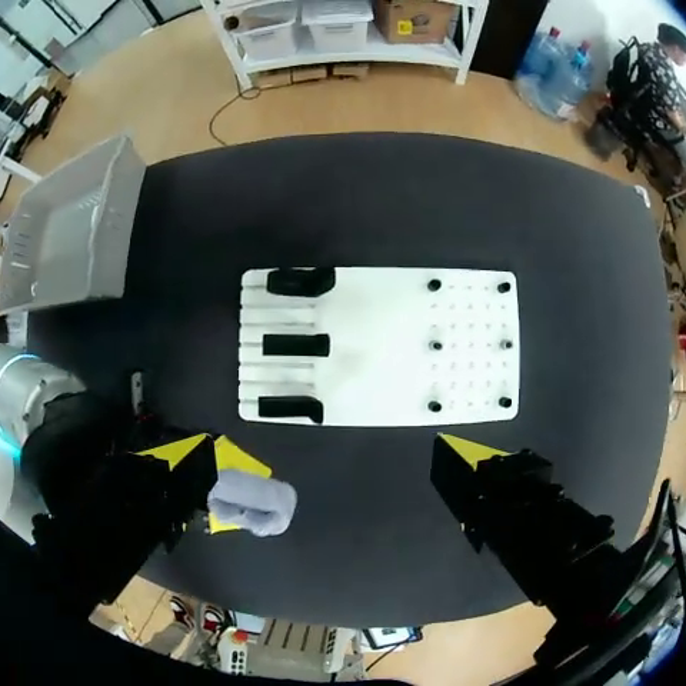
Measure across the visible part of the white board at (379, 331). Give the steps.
Physical size ≈ 15.8 cm
Opposite edges: (379, 267), (379, 426)
Size in pixels = 426 - 267 = 159 px
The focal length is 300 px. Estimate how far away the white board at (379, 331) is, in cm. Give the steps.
Depth = focal length × physical size / size in pixels = 300 × 15.8 / 159 = 29.8 cm
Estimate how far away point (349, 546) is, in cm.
28.7
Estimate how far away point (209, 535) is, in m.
0.302
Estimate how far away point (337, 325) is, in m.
0.297
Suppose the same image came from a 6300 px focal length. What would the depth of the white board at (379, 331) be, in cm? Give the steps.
Depth = focal length × physical size / size in pixels = 6300 × 15.8 / 159 = 626.0 cm
